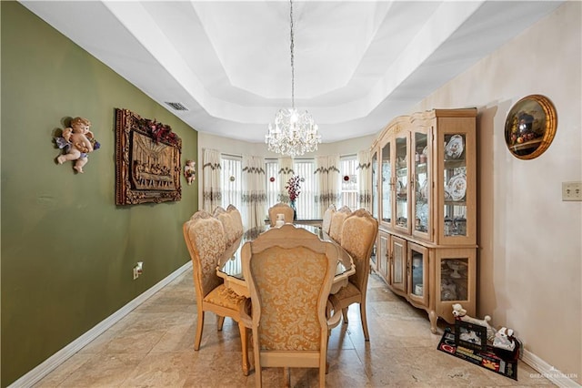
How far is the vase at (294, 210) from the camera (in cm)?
444.9
